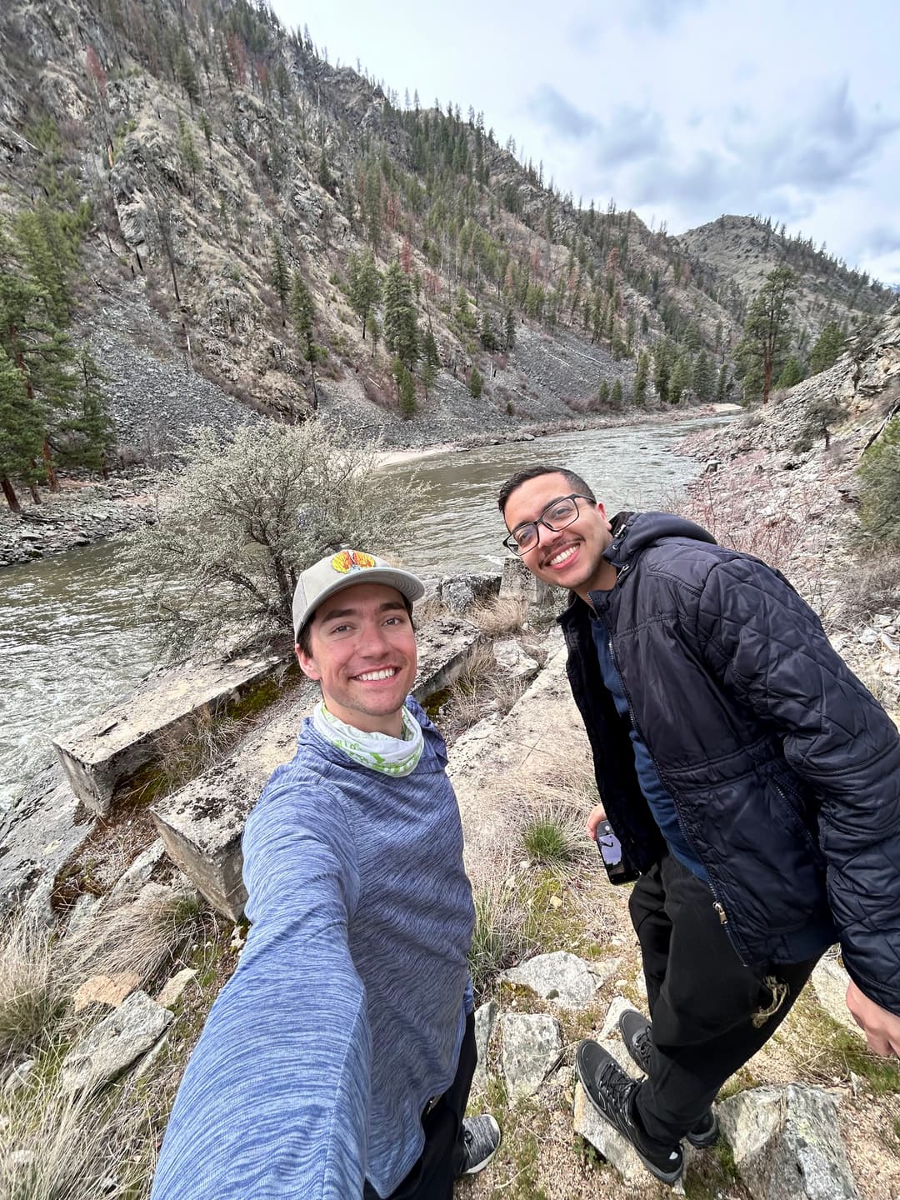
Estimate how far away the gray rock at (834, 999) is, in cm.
182.0
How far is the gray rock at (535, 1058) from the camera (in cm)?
184.4
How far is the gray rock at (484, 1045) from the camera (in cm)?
196.3
